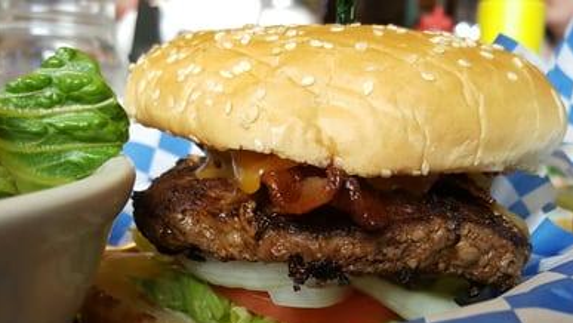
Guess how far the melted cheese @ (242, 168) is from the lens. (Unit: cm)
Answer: Around 34.5 cm.
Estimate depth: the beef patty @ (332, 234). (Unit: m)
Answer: Around 0.332 m.
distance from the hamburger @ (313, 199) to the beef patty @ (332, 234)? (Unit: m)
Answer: Around 0.010 m.
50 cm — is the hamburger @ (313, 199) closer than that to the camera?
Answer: Yes.
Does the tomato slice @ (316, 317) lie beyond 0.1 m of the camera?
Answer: Yes.
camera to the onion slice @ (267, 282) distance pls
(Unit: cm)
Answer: Around 35.1 cm.
